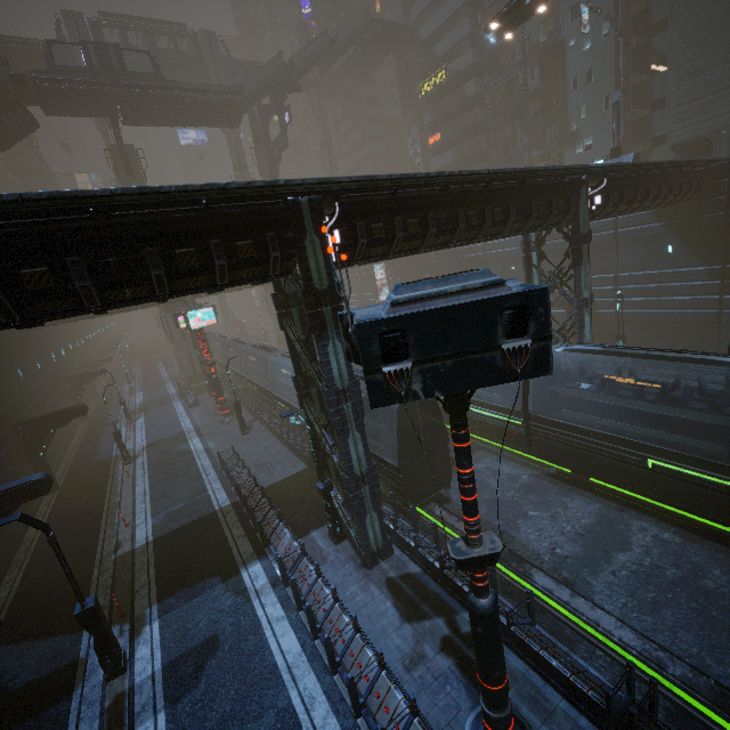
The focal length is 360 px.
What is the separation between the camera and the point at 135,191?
6.65 metres

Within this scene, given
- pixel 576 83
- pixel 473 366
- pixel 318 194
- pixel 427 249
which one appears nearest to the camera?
pixel 473 366

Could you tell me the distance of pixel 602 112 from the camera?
35906 mm

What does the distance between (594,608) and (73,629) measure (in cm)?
1680

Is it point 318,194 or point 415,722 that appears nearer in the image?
point 415,722

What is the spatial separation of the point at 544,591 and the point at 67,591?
57.7 feet

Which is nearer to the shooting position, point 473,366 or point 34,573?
point 473,366

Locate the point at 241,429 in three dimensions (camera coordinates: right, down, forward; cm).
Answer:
(-894, 465, 2636)

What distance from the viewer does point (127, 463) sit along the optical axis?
2514 centimetres

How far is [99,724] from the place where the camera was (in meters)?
9.46

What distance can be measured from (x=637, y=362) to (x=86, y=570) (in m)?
24.3

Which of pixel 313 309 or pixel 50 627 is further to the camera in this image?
pixel 50 627

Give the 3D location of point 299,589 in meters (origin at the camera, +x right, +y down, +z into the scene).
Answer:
(-2.16, 7.37, 12.00)

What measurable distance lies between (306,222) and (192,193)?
301 cm

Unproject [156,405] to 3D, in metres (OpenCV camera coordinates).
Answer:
(-22.33, 4.34, 39.16)

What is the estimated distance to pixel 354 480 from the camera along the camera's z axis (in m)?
11.7

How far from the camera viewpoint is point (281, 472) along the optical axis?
20.2m

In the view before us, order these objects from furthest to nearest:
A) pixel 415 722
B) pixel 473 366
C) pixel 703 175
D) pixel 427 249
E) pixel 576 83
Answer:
pixel 576 83
pixel 703 175
pixel 427 249
pixel 415 722
pixel 473 366

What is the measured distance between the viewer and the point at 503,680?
686cm

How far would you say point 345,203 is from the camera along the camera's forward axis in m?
9.76

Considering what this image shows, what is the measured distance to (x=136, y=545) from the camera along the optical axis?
16406mm

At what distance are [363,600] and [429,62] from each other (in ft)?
194

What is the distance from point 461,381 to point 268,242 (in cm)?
626
